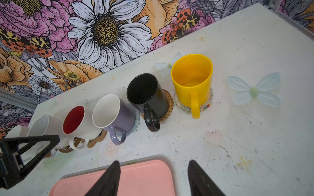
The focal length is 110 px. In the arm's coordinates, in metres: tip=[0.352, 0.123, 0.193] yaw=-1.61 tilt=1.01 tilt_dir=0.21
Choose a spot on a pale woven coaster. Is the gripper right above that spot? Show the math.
Pale woven coaster: at (206, 105)
Where the gripper would land: (183, 166)
Offset right in the image: about 0.076 m
Offset up in the image: about 0.127 m
Image right, in the arm's axes = (cos(yaw), sin(yaw)) = (cos(-1.61), sin(-1.61)) = (-0.039, -0.999)
Image up, in the arm's axes = (-sin(yaw), cos(yaw)) = (0.999, -0.039)
Move = offset right * image right + offset up * image up = 0.076 * (-0.039, -0.999) + 0.127 * (0.999, -0.039) = (0.124, -0.081) m
Goal = tip + move = (0.352, 0.123) + (0.124, -0.081) = (0.476, 0.042) m
Length of the move = sqrt(0.124^2 + (-0.081)^2) = 0.148 m
Lined up (within 0.02 m)? 0.148 >= 0.02, so no
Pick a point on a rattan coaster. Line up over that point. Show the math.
Rattan coaster: at (170, 105)
Where the gripper would land: (183, 166)
Offset right in the image: about -0.017 m
Offset up in the image: about 0.146 m
Image right, in the arm's axes = (cos(yaw), sin(yaw)) = (cos(-1.61), sin(-1.61)) = (-0.039, -0.999)
Image up, in the arm's axes = (-sin(yaw), cos(yaw)) = (0.999, -0.039)
Move = offset right * image right + offset up * image up = -0.017 * (-0.039, -0.999) + 0.146 * (0.999, -0.039) = (0.147, 0.011) m
Goal = tip + move = (0.352, 0.123) + (0.147, 0.011) = (0.499, 0.134) m
Length of the move = sqrt(0.147^2 + 0.011^2) = 0.147 m
Already lined up (within 0.02 m)? 0.147 >= 0.02, so no
